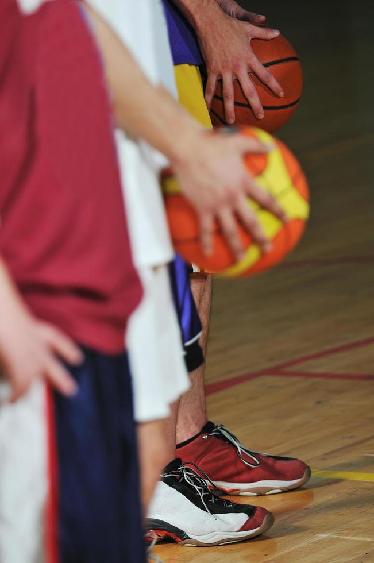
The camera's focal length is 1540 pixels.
The white and black basketball shoe seen at (199, 511) and the spot at pixel (91, 232) sit about 4.0 ft from each other.
From the viewpoint of this photo, the red basketball shoe seen at (241, 463) is 11.4 ft away.
Of the white and black basketball shoe seen at (199, 511) and the orange basketball seen at (280, 234), nearest the camera position is the orange basketball.
The camera's distance to the spot at pixel (78, 18) comes out to 7.2 ft.
The estimated depth of the spot at pixel (143, 255) from the camera is 7.7 ft.
Along the camera's viewing axis, the spot at pixel (127, 162) is 7.7 ft out.
From the viewpoint of this photo, the spot at pixel (91, 232) is 7.0 ft away.
